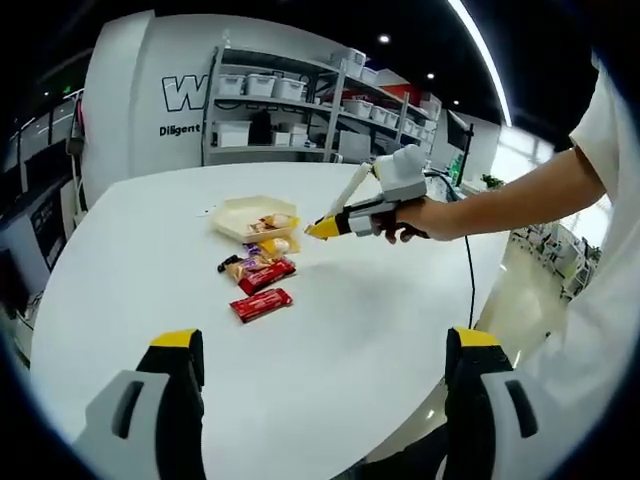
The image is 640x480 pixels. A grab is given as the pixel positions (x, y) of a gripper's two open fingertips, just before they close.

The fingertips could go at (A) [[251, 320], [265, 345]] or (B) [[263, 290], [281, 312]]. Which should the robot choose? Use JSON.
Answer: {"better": "B", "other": "finger_hits_object"}

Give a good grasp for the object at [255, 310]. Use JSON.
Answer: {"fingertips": [[247, 295], [269, 320]]}

